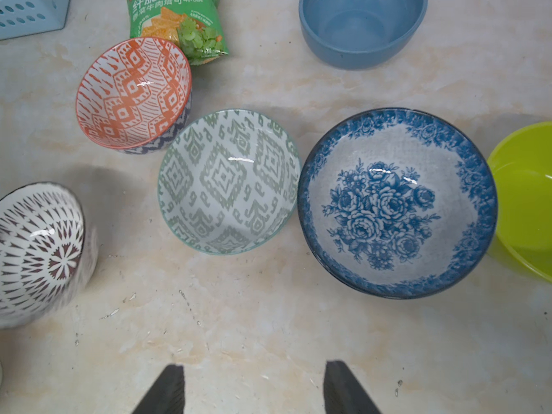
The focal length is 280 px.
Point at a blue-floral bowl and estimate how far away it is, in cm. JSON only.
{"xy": [398, 201], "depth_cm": 21.7}
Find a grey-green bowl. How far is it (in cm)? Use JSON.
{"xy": [229, 182], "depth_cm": 26.3}
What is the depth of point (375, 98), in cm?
27.9
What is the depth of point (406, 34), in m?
0.25
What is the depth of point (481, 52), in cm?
27.5
